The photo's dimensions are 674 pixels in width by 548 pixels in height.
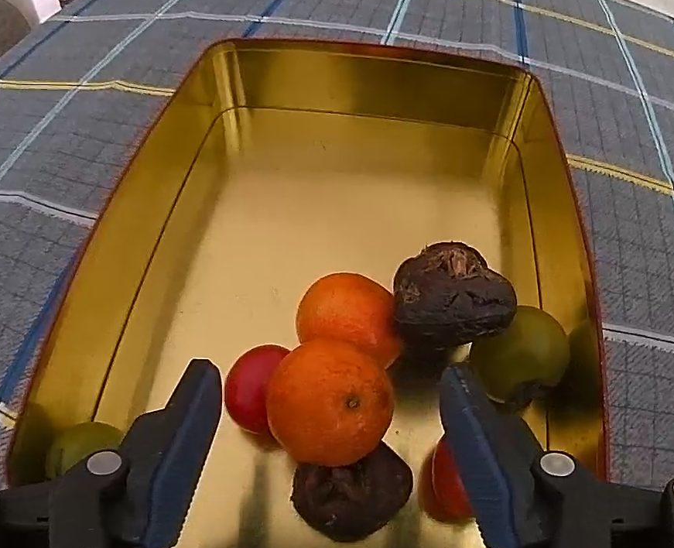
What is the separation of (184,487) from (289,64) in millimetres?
216

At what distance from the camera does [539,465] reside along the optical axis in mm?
76

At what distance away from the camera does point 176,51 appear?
1.012 ft

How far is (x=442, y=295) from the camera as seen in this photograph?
142 mm

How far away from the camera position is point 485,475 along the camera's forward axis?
0.265 feet

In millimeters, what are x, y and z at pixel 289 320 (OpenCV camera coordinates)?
(-19, 19, 192)

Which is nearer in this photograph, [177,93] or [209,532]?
[209,532]

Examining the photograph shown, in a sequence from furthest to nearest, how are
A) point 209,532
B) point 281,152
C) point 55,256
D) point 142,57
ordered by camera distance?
point 142,57 → point 281,152 → point 55,256 → point 209,532

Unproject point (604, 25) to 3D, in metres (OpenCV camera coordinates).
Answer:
(0.263, -0.236, 0.361)

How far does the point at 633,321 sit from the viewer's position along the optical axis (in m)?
0.191

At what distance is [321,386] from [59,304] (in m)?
0.090

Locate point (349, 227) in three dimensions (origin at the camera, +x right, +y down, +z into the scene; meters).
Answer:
(0.006, -0.021, 0.218)

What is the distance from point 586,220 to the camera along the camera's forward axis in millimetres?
223

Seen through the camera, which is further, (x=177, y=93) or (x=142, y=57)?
(x=142, y=57)

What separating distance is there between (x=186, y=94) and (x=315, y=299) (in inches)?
4.82

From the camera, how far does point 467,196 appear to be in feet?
0.752

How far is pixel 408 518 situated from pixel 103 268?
143 millimetres

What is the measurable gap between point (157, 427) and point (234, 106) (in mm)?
214

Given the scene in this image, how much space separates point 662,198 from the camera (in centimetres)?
23.5

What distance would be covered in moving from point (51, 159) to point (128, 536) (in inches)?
10.12

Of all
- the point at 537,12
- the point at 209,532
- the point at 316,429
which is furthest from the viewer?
the point at 537,12

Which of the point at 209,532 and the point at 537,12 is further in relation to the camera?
the point at 537,12

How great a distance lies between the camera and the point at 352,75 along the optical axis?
0.237 m
